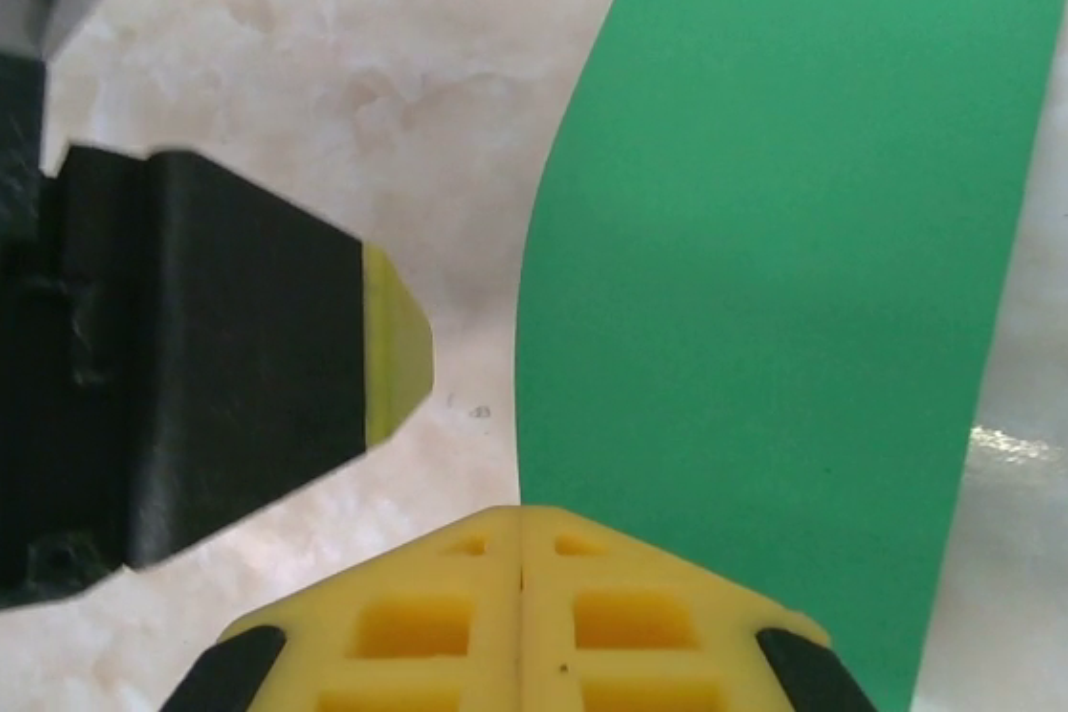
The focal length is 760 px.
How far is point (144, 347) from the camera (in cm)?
10.3
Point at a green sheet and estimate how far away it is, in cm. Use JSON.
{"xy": [781, 190], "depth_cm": 18.6}
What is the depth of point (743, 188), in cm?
18.9
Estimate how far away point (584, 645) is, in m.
0.071
